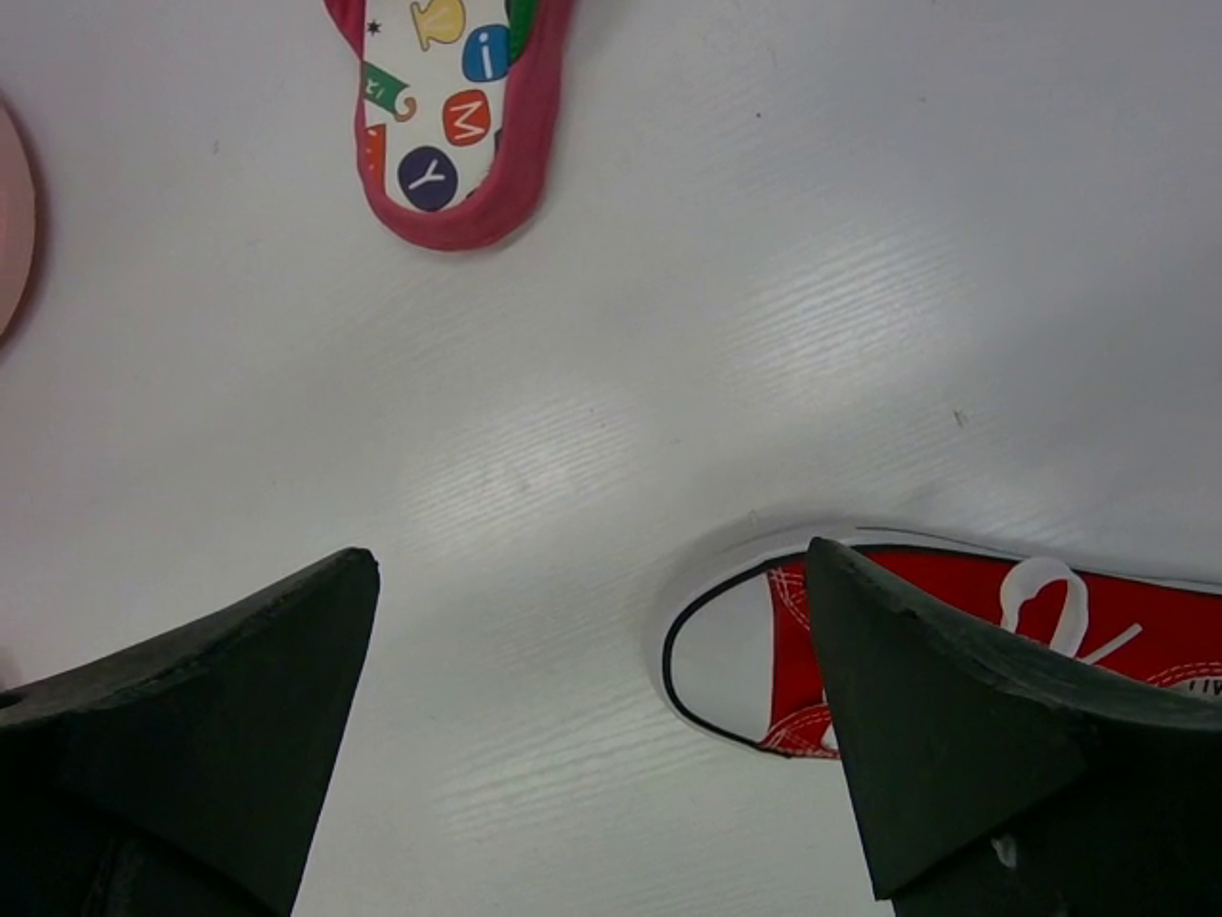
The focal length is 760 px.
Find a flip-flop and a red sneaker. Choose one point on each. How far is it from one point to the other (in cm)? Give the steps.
Flip-flop: at (461, 75), depth ~ 29.8 cm
Red sneaker: at (739, 677), depth ~ 28.2 cm
Gap in the image plane ~ 25.8 cm
Depth gap = 29.8 - 28.2 = 1.6 cm
Distance = sqrt(gap in the image plane**2 + depth gap**2) = sqrt(25.8**2 + 1.6**2) = 25.8 cm
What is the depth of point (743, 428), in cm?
32.1
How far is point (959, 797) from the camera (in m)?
0.084
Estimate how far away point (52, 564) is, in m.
0.396
